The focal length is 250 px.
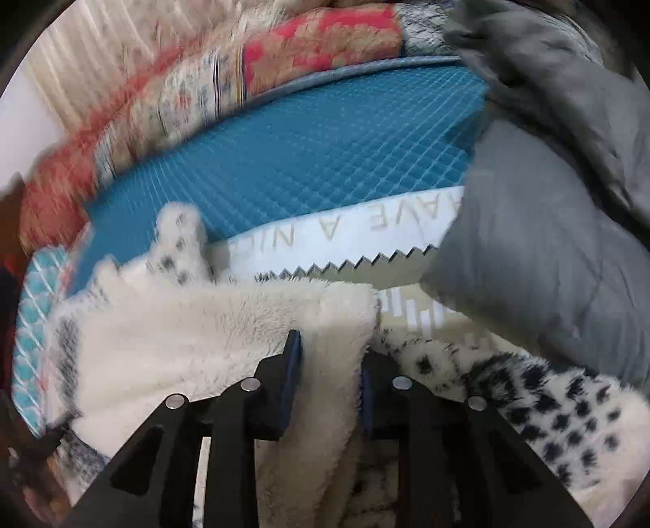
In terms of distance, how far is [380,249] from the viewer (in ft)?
0.519

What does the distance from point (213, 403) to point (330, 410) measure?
45mm

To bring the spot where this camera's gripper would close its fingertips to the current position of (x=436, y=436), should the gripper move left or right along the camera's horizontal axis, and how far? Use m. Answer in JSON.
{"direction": "right", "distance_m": 0.028}

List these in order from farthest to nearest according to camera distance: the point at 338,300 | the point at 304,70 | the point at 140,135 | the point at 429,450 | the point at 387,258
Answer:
the point at 140,135 → the point at 304,70 → the point at 387,258 → the point at 338,300 → the point at 429,450

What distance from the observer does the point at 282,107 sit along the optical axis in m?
0.312

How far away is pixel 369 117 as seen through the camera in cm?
23.4

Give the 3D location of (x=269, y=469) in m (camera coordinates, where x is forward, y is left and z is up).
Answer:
(0.077, 0.024, -0.079)

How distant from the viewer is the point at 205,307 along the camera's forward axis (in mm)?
130

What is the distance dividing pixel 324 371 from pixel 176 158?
1.497 feet

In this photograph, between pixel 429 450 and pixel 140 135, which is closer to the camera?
pixel 429 450

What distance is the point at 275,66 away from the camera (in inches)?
11.08

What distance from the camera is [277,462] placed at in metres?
0.079

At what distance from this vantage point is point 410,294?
136mm

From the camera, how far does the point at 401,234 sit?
15.7 cm

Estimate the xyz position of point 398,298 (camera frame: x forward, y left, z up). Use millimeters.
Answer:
(137, -41, -13)

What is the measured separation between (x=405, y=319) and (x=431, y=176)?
0.378 feet

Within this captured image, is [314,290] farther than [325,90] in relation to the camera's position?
No

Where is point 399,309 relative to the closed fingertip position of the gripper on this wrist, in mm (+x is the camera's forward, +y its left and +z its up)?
(4, -39, 18)

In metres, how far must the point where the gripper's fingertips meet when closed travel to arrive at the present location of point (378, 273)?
0.053

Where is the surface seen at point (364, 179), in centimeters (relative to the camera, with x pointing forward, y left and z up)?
(19.5, -3.1, 8.0)

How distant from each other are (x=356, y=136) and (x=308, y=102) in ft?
0.449

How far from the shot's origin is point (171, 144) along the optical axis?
36.9cm

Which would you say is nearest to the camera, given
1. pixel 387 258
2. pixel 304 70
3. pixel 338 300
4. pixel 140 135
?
pixel 338 300

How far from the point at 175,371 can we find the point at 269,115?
35.2 cm

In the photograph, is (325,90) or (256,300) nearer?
(256,300)

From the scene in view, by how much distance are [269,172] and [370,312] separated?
0.201 meters

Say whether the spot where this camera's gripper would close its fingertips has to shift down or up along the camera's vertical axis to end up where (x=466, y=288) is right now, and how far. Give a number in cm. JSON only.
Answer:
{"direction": "up", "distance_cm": 3.1}
